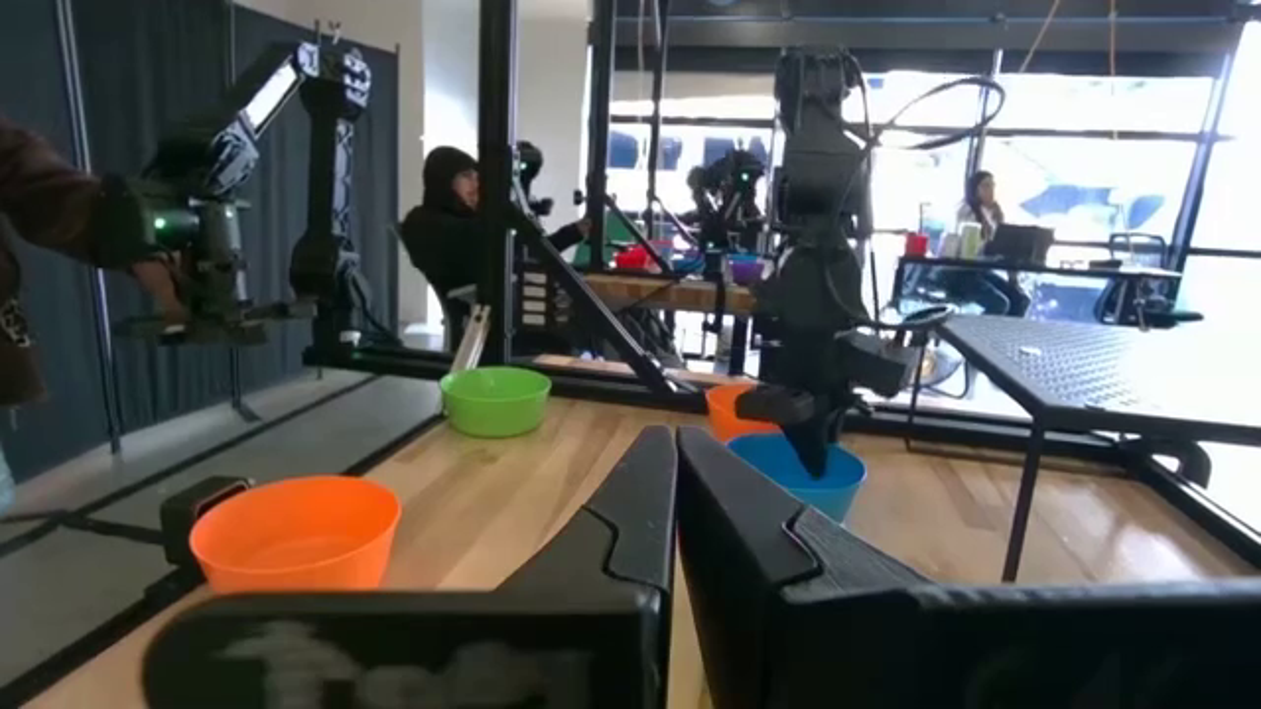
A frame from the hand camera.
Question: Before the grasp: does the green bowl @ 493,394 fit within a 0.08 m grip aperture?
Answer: No

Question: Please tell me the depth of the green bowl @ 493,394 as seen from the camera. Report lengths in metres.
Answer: The camera is 0.727 m from the green bowl @ 493,394.

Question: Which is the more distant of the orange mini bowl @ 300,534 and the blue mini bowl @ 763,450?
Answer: The more distant is the blue mini bowl.

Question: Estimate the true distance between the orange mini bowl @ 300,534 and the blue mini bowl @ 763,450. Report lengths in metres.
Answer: I get 0.356 m.

